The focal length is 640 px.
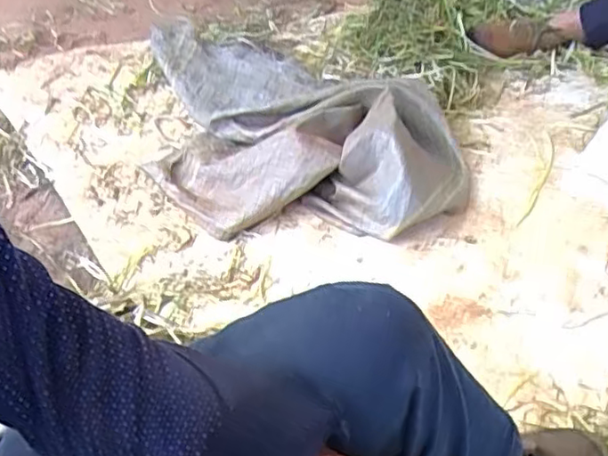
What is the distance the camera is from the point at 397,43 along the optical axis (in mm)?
1475

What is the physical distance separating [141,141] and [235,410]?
109.9 cm

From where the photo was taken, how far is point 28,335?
0.356m

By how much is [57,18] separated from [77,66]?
0.281 metres

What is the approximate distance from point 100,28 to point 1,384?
1.561 metres

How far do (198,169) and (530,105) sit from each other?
0.753 meters

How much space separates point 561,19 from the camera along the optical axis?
4.872 feet

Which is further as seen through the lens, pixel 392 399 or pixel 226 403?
pixel 392 399

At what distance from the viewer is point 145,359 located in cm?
38.8

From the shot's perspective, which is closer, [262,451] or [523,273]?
[262,451]

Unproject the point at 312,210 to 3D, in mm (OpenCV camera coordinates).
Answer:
(17, -32, 1187)

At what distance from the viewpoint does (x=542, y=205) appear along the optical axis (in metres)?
1.154

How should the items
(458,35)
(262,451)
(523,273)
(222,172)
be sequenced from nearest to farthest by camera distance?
(262,451)
(523,273)
(222,172)
(458,35)

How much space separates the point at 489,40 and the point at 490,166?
1.859ft

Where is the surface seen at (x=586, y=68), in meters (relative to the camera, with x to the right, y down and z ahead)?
(0.662, -0.375, 1.497)

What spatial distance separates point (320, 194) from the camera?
1180 mm

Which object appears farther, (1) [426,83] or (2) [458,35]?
(2) [458,35]

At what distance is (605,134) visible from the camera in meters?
1.237

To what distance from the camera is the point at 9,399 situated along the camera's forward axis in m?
0.353

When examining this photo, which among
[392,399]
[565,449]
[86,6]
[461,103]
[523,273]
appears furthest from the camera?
[86,6]

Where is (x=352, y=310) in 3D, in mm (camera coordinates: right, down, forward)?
(35, 60, 462)

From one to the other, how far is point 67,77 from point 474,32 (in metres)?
1.029

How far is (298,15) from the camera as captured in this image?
180.9 cm
